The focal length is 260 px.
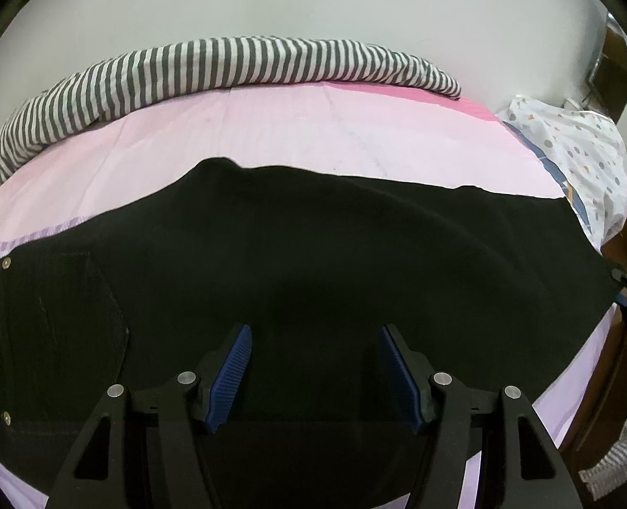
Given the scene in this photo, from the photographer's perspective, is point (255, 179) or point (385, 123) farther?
point (385, 123)

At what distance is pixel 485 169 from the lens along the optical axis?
0.27m

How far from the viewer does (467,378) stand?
121mm

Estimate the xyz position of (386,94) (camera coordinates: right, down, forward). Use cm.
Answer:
(12.6, -27.7, 36.9)

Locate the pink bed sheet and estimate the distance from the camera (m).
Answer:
(312,132), 0.252 m

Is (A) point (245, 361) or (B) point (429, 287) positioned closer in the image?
(A) point (245, 361)

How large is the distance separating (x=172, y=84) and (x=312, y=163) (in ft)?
0.84

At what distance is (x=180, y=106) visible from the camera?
27.7 cm

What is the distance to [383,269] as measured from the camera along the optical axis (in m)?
0.15

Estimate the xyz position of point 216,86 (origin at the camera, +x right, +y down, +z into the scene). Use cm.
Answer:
(-14.4, -25.2, 30.4)

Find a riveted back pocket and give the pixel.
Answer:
(54, 312)

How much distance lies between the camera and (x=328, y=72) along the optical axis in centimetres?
34.3

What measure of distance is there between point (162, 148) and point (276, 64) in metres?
0.21

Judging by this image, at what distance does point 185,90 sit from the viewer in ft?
0.94

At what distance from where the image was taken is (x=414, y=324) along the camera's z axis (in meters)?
0.14

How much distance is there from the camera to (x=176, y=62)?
23.8 centimetres

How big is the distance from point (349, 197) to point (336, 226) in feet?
0.09

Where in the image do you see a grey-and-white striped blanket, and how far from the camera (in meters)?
(229,66), 0.277 meters

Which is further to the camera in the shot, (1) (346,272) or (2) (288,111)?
(2) (288,111)

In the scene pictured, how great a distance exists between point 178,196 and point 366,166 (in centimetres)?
16.3
